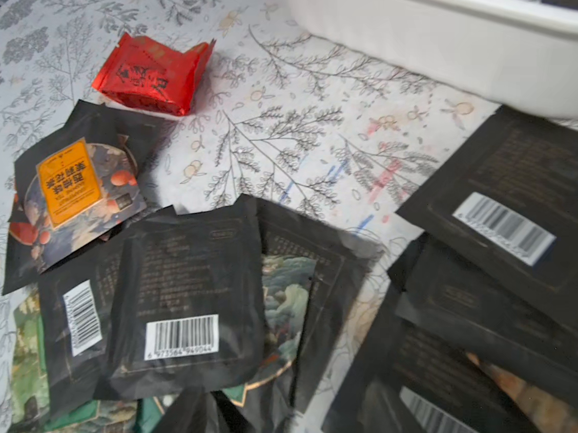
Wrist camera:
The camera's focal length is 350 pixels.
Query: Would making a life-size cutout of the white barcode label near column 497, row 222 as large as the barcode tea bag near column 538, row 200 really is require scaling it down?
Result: No
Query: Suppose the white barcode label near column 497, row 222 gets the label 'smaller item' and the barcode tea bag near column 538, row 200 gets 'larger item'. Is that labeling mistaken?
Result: No
